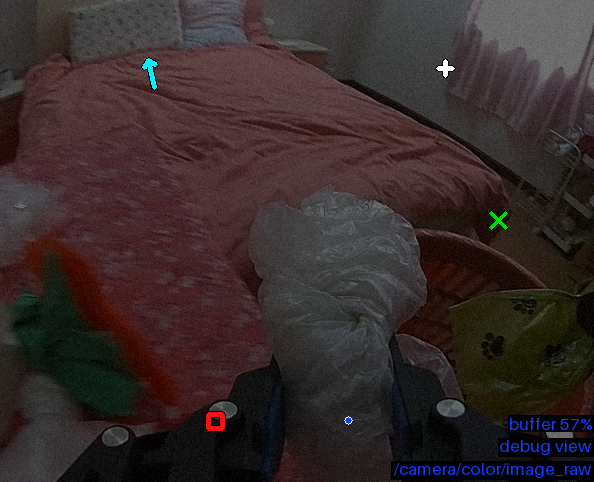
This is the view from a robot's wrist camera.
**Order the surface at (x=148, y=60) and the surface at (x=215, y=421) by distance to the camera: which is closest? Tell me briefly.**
The surface at (x=215, y=421), I think.

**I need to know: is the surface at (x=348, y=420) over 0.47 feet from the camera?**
no

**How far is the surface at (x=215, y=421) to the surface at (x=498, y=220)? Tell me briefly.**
That's roughly 4.5 feet.

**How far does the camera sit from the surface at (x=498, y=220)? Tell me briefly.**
About 3.9 feet from the camera.

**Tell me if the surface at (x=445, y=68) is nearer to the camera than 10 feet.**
yes

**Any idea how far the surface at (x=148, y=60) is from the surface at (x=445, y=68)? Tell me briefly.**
It comes to 6.7 feet.

